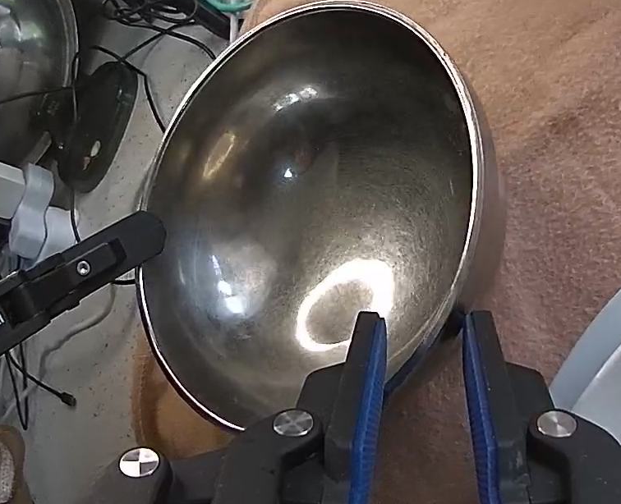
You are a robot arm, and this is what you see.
Would you say the point at 296,332 lies more than 5 in from where the camera is? Yes or no? Answer: Yes
What's the z-distance of the point at 486,324 from the camera? Round it. Answer: Roughly 4 in.
Please report the distance between the lens and the point at 412,442. Round it. Answer: About 7 in.
Who's closer to the camera, the point at 393,25 or the point at 467,20? Answer: The point at 393,25 sits closer.
I'd like to know which is nearer the camera: the point at 577,87 or the point at 241,93. Answer: That's the point at 577,87.
